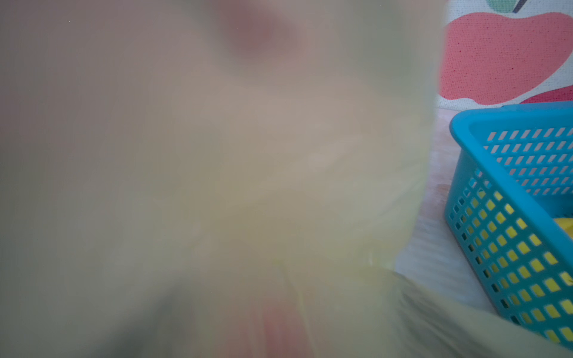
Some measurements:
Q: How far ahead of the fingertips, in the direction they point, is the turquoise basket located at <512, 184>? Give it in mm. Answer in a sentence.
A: The approach-axis offset between the TCP and the turquoise basket located at <512, 184> is 54 mm.
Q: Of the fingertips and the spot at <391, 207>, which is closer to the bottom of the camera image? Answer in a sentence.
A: The fingertips are closer to the bottom edge than the spot at <391, 207>.
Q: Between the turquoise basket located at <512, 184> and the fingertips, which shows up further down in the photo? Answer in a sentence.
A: In the photo, the fingertips appear further down.
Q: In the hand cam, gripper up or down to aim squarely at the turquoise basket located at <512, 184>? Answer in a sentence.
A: In the wrist camera image, pointing straight at the turquoise basket located at <512, 184> requires the gripper to move up.
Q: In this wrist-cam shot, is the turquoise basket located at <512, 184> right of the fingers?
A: yes
